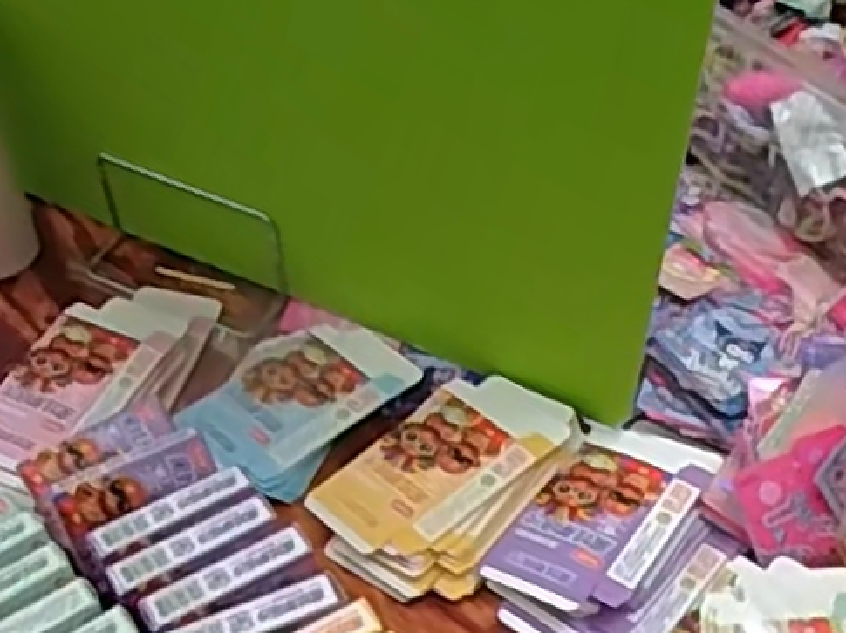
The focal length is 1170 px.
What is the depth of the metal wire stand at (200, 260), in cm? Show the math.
Opposite edges: (103, 216), (292, 289)
Actual size ≈ 14.1 cm
Apparent size = √((292 − 103)² + (289 − 216)²) = 203 px
Distance from the camera = focal length × actual size / apparent size = 1170 × 14.1 / 203 = 81.3 cm
